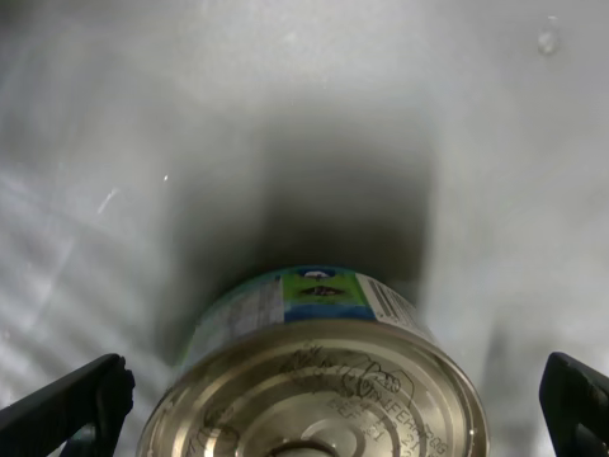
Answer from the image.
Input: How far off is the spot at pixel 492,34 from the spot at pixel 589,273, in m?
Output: 0.075m
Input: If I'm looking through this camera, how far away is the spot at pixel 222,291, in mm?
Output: 114mm
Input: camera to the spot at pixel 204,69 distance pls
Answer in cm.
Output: 9.5cm
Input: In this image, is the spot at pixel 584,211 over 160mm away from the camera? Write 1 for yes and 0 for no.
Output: 0
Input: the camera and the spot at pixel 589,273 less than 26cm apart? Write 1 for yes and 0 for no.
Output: 1
